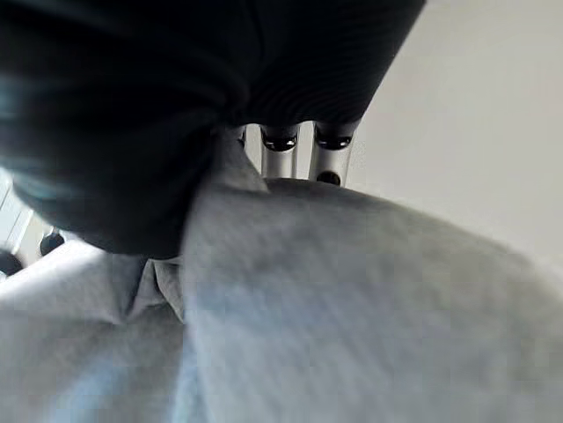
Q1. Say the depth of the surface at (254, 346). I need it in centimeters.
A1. Its depth is about 6.5cm.

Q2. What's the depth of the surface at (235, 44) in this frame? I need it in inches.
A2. I'd estimate 2.0in.

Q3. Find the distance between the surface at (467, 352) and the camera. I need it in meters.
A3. 0.061m or so.

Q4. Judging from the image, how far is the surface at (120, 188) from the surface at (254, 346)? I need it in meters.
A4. About 0.047m.

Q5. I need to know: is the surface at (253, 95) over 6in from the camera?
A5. no

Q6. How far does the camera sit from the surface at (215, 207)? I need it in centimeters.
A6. The depth is 7.8cm.

